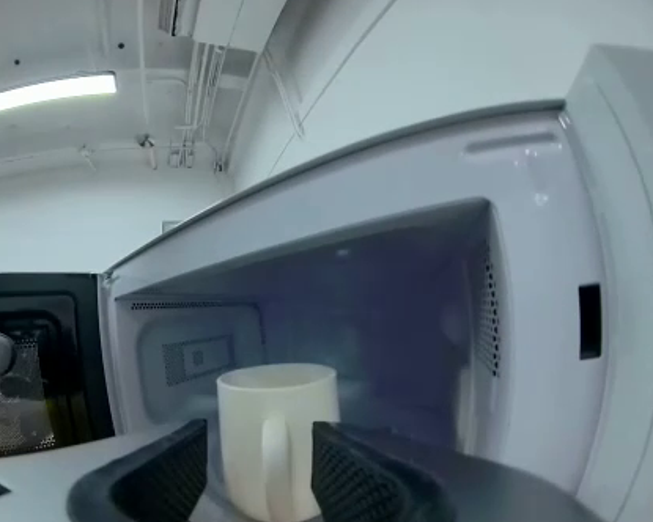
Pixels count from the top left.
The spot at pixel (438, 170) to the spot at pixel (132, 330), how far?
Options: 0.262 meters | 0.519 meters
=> 0.262 meters
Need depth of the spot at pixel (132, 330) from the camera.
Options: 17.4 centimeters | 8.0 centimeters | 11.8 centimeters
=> 17.4 centimeters
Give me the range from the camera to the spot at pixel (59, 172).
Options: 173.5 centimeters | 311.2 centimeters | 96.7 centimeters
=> 173.5 centimeters
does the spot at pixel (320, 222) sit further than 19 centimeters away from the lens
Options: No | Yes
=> No
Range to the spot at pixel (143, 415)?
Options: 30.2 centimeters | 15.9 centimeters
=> 15.9 centimeters
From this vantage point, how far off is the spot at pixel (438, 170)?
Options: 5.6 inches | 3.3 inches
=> 3.3 inches
